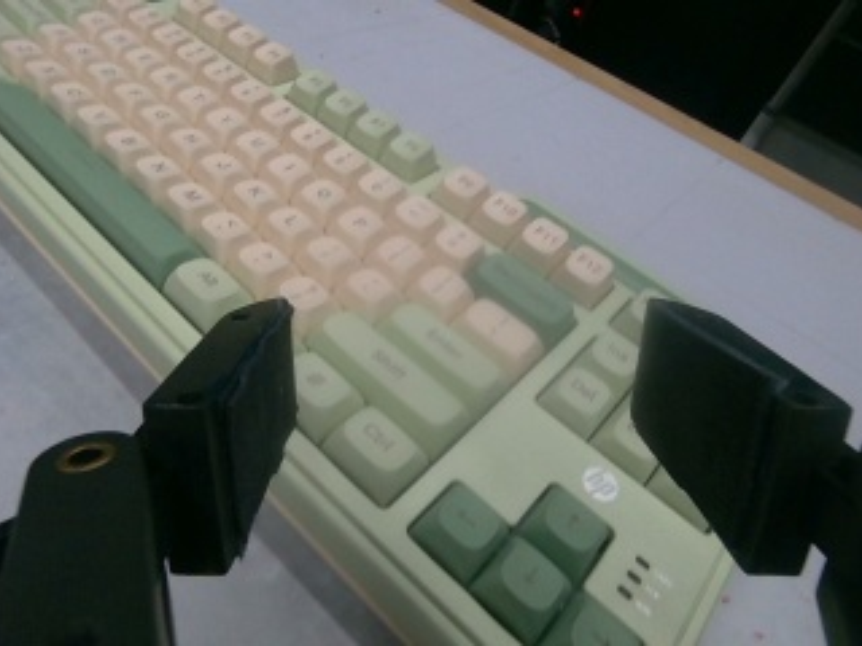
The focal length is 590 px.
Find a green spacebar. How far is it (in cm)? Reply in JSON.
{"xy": [98, 189], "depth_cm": 18.8}
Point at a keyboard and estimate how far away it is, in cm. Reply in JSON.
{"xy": [203, 176], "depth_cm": 20.7}
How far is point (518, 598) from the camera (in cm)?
12.8
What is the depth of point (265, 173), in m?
0.21
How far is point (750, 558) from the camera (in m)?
0.07
